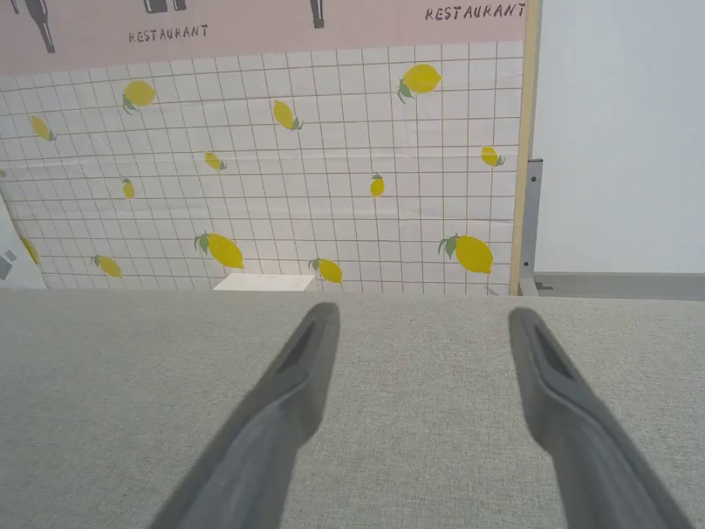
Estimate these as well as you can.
The picture puts the spot at column 403, row 202 at a depth of 91.3 cm.
The z-distance from the camera to the spot at column 147, row 335 is 42.0 cm.
The distance from the camera to the spot at column 636, row 415 is 24.8 cm.
Relative to the camera, the spot at column 412, row 317 sits at a depth of 40.0 cm.
From the lens, the spot at column 426, row 290 is about 98.0 cm away.
